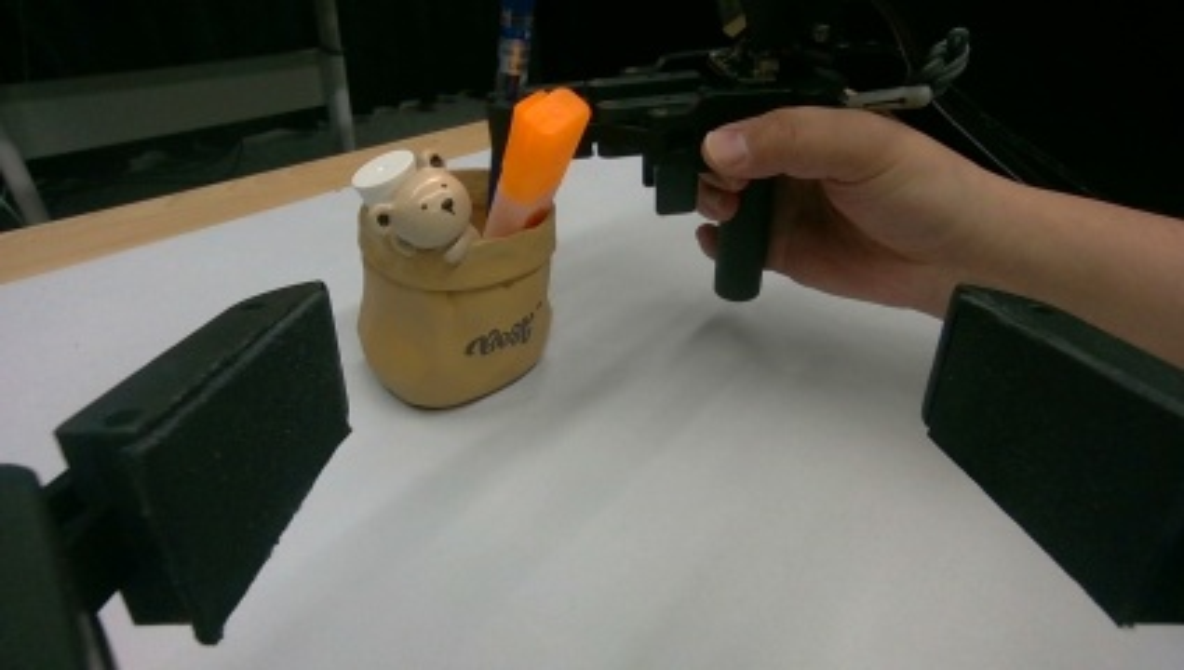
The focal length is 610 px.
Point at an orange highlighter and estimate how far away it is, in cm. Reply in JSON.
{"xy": [554, 115], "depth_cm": 19.5}
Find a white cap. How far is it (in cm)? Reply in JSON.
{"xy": [381, 174], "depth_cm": 21.6}
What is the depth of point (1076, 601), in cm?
21.3
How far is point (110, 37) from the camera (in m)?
1.602
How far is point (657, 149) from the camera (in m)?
0.227
